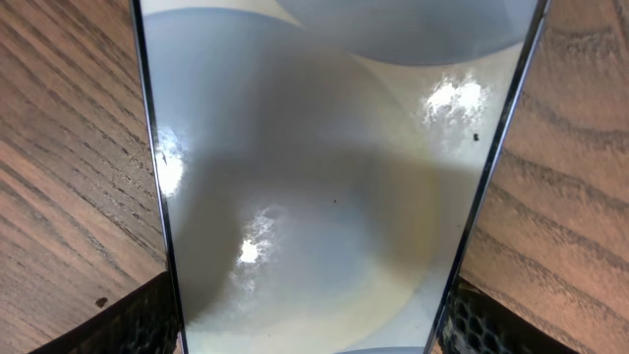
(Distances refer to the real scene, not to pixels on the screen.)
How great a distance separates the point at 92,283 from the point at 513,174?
0.128 m

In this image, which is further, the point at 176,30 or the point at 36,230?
the point at 36,230

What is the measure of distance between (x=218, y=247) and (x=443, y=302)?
0.065 meters

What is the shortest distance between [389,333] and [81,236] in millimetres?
96

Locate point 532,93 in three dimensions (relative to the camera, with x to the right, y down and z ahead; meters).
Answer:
(0.050, -0.019, 0.074)

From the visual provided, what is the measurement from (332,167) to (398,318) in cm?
5.1

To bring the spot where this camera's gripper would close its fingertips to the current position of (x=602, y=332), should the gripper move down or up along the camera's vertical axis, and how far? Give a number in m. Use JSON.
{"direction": "down", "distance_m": 0.017}

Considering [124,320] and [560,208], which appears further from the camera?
[560,208]

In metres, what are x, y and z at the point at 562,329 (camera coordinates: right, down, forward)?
(0.081, 0.050, 0.104)

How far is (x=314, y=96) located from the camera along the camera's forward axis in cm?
7.1

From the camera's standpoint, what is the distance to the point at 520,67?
6.8 cm

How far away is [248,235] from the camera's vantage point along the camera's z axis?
83mm

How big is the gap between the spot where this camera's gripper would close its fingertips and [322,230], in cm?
2.4

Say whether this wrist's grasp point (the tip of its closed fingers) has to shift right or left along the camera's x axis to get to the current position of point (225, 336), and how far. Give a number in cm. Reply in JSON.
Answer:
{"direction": "left", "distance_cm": 2.6}

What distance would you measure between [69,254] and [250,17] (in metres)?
0.088

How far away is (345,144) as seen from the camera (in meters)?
0.074

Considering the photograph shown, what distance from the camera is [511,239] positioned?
3.55 inches

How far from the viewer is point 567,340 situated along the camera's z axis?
0.348 ft

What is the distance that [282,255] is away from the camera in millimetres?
85

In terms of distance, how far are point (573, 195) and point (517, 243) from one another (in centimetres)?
1.9

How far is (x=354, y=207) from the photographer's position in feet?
0.263

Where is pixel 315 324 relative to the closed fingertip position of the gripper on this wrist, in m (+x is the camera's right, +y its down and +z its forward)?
(0.001, 0.010, -0.001)

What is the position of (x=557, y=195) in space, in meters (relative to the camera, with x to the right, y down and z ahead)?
(0.064, 0.005, 0.084)

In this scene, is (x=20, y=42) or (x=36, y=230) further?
(x=36, y=230)

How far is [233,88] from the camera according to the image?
70 mm
